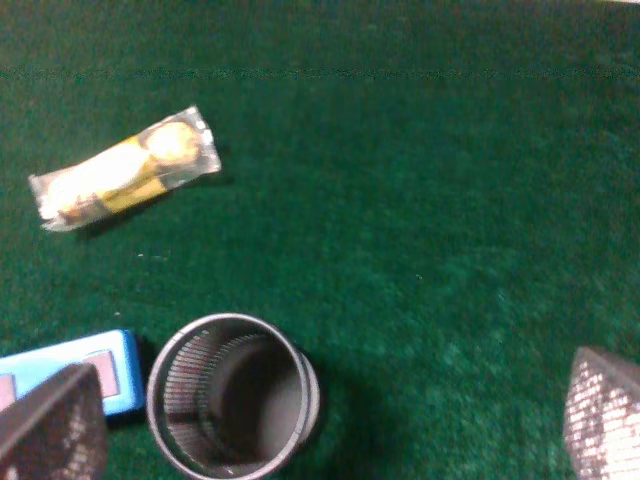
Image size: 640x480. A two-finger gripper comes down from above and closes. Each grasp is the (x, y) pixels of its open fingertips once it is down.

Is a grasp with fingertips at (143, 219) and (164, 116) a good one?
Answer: Yes

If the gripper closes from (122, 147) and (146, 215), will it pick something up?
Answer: Yes

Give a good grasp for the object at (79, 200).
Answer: [[129, 127], [148, 228]]

